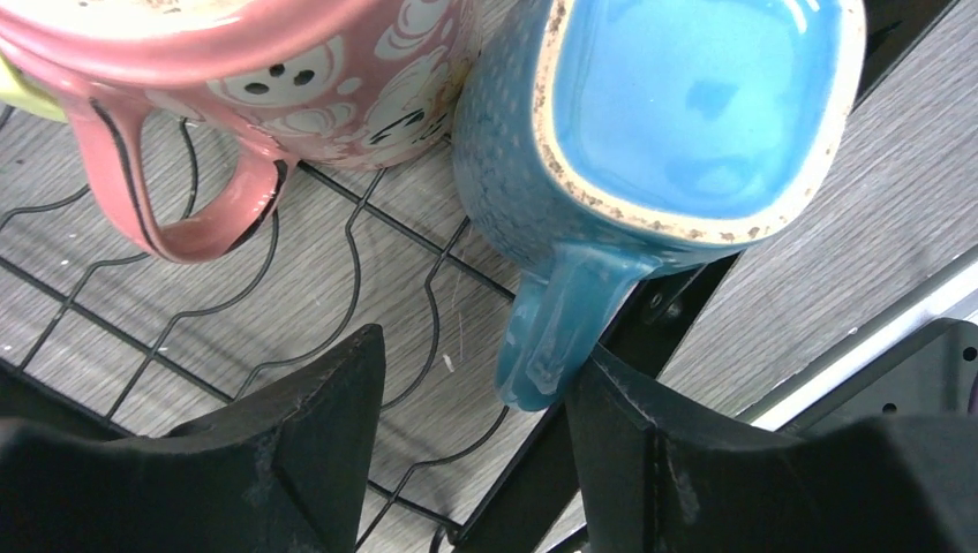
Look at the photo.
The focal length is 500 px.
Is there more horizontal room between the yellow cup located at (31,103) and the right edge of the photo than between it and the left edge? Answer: Yes
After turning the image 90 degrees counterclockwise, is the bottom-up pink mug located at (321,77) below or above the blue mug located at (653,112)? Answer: Below
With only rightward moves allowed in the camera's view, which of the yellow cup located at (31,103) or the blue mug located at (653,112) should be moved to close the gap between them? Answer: The yellow cup
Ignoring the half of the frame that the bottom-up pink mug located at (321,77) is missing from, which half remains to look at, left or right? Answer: Left
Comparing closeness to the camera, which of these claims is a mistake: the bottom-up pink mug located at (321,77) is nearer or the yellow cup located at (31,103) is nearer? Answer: The yellow cup is nearer
